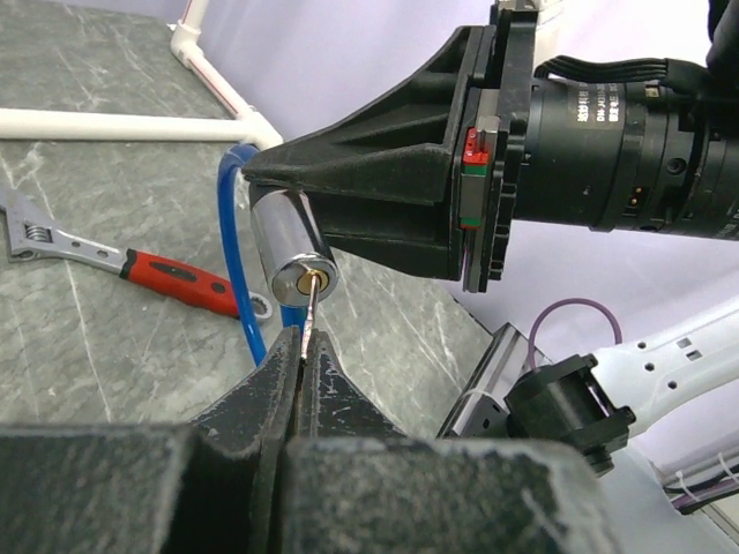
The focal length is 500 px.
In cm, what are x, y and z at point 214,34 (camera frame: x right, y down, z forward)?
(-25.4, -39.6, 79.3)

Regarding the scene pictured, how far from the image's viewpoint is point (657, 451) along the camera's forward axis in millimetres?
699

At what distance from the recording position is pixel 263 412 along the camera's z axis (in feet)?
0.27

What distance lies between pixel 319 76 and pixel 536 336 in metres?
0.49

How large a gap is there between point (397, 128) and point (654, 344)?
12.39 inches

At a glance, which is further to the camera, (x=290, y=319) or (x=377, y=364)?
(x=377, y=364)

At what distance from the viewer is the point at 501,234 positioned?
19.8 cm

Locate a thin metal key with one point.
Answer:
(311, 309)

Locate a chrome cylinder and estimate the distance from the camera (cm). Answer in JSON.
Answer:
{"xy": [295, 245], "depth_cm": 16.7}

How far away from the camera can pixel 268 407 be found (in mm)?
85

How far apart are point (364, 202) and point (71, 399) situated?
24.1 centimetres

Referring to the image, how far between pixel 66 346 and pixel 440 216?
277mm

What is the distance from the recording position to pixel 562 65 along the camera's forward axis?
0.19 m

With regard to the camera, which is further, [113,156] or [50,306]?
[113,156]

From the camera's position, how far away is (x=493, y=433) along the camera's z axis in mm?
489

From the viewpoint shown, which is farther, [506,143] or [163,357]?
[163,357]

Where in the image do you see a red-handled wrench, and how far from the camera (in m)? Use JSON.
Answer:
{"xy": [112, 257], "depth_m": 0.383}

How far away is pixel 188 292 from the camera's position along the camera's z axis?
0.41 m

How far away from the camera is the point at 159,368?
35.6 centimetres

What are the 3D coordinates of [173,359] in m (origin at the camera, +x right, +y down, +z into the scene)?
(-0.149, 0.063, 0.369)
